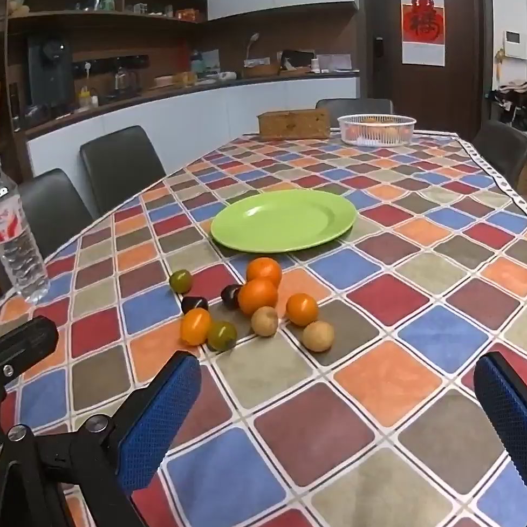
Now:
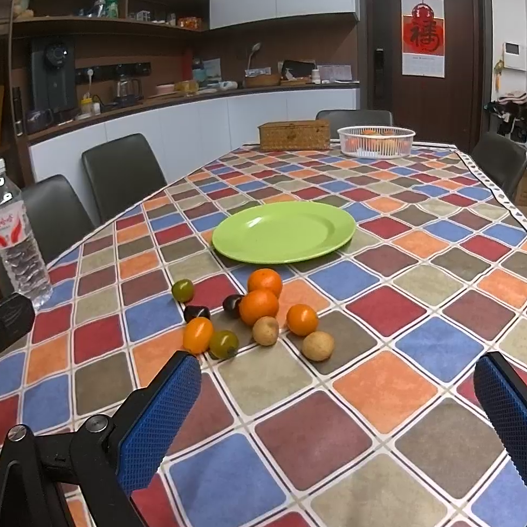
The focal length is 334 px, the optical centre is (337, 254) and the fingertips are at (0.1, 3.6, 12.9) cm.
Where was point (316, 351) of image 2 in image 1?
[316, 341]
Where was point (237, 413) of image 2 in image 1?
[236, 406]
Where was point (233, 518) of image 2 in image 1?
[231, 515]
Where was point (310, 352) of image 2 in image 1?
[310, 343]
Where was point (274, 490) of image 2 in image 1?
[274, 486]
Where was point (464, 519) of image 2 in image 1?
[470, 515]
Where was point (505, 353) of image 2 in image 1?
[510, 343]
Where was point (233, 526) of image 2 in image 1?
[231, 524]
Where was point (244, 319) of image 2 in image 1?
[242, 309]
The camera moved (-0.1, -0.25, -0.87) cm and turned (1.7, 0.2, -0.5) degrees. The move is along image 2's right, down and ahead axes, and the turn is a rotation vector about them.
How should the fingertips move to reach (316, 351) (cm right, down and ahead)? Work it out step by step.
In image 1: (316, 341)
Lens distortion: small
Without the rotation = (316, 341) rotated by (-1.7, -0.2, 0.5) degrees = (314, 351)
Disparity in x = 314 − 316 = -2 px, too small to triangulate
Depth by eye ≈ 28.1 cm
Right of the camera ≈ -1.8 cm
Down from the camera ≈ 8.4 cm
From the fingertips = (right, down, depth) − fingertips = (-1.8, 8.4, 28.1) − (0.1, 3.6, 12.9) = (-1.9, 4.8, 15.2) cm
Would the fingertips close on that exact spot? no
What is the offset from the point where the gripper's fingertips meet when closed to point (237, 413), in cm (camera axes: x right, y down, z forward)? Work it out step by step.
In image 1: (236, 406)
Lens distortion: too large to triangulate
Depth by eye ≈ 23.7 cm
Right of the camera ≈ -8.0 cm
Down from the camera ≈ 12.8 cm
From the fingertips = (right, down, depth) − fingertips = (-8.0, 12.8, 23.7) − (0.1, 3.6, 12.9) = (-8.1, 9.2, 10.8) cm
Would the fingertips close on that exact spot? no
